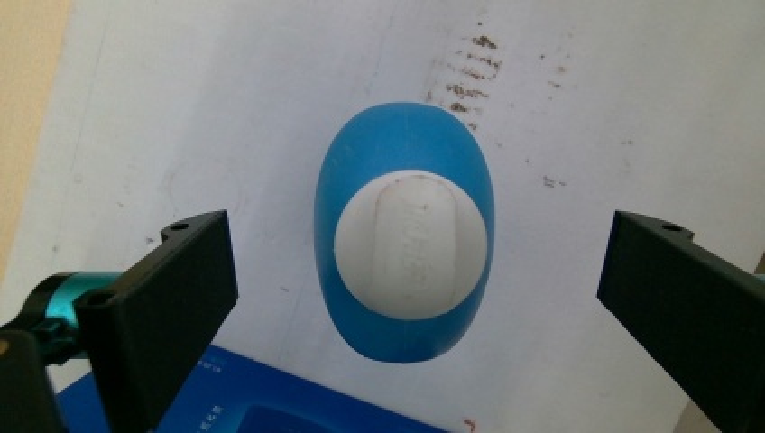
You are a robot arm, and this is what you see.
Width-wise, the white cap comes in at 0.032 m.
